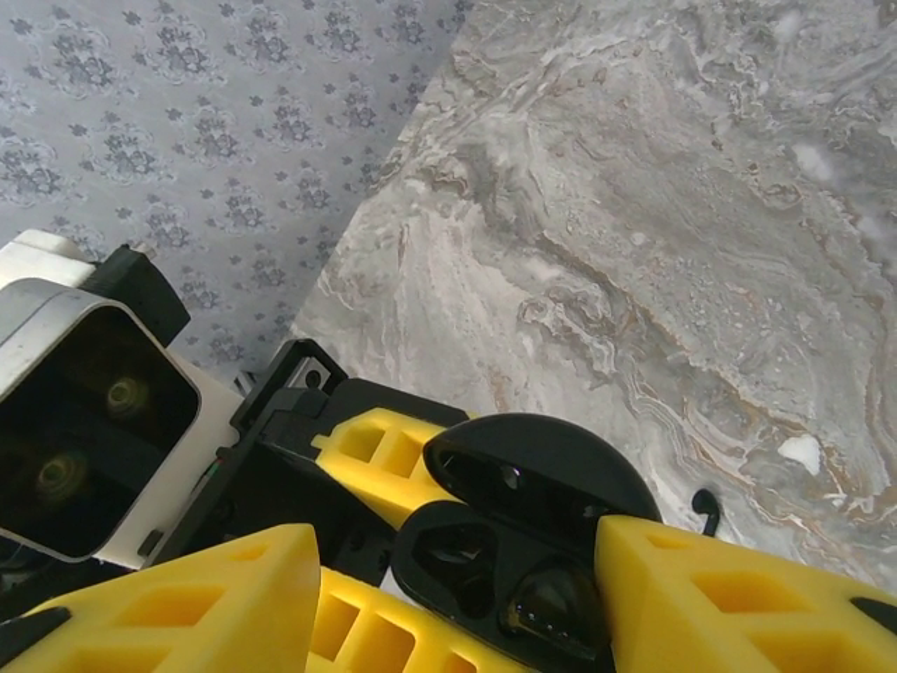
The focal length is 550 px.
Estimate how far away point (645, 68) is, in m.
0.443
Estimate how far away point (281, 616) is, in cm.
7.6
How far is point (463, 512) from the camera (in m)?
0.108
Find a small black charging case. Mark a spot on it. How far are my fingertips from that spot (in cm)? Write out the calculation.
Where the fingertips would meet: pixel (456, 544), depth: about 9.3 cm
Small black charging case: pixel (499, 561), depth: about 10.0 cm
Forward = object depth - fingertip depth = 10.0 - 9.3 = 0.7 cm
Right of the fingertips: about 0.8 cm
Down from the fingertips: about 0.6 cm
Straight-line distance = sqrt(forward^2 + right^2 + down^2) = sqrt(0.7^2 + 0.8^2 + 0.6^2) = 1.2 cm
